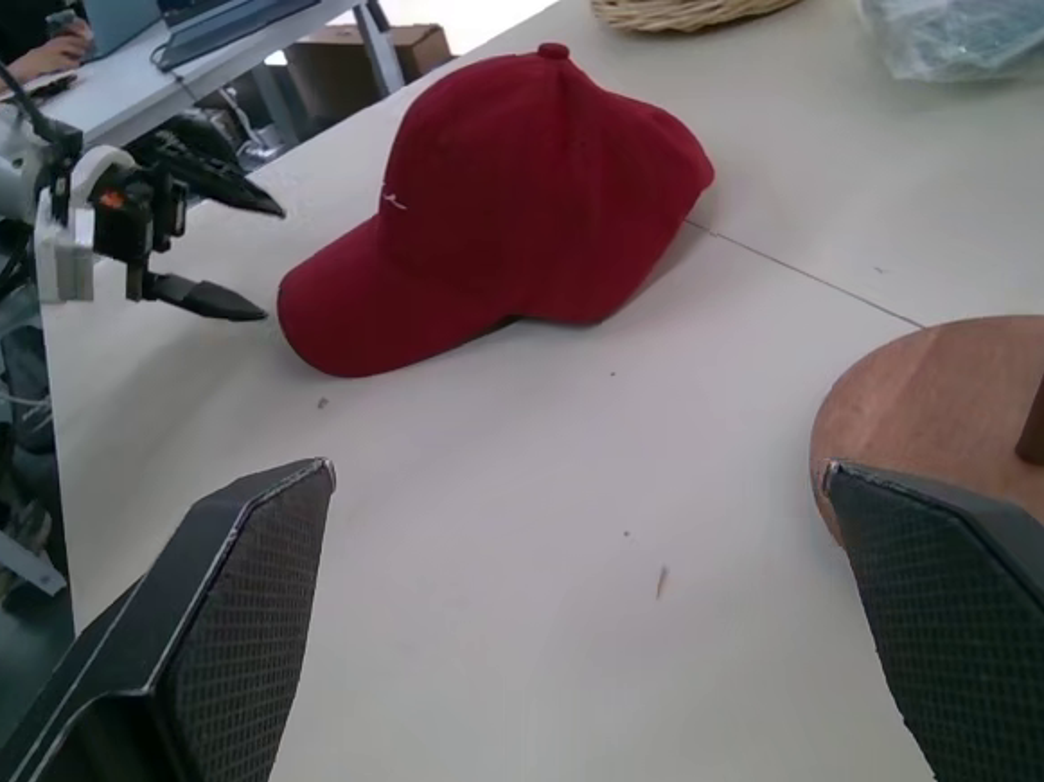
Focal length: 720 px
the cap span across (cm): 14.9
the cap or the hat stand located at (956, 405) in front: hat stand
